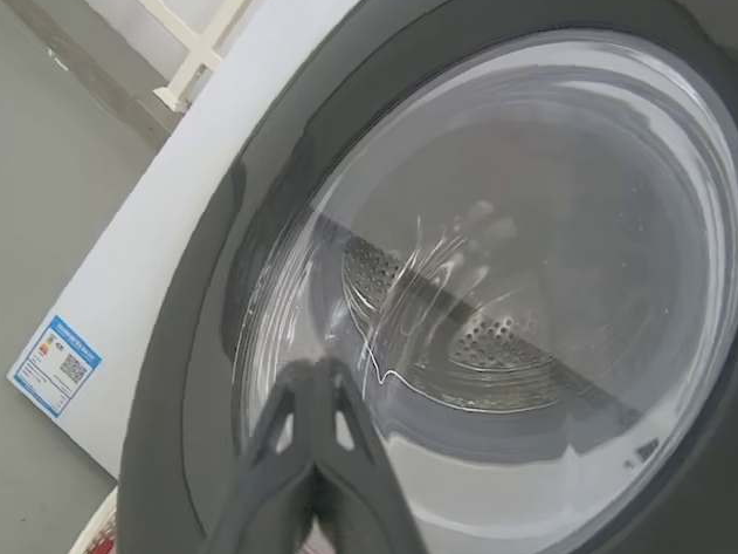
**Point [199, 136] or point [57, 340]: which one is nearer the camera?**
Point [199, 136]

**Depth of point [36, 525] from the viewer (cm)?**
Roughly 55.0 cm

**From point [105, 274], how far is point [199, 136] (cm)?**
Roughly 17.8 cm

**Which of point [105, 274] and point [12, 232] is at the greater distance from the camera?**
Point [12, 232]

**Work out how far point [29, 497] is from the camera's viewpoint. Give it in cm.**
Roughly 56.5 cm

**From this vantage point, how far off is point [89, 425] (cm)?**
Roughly 60.9 cm

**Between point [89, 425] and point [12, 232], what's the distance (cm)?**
Roughly 37.9 cm

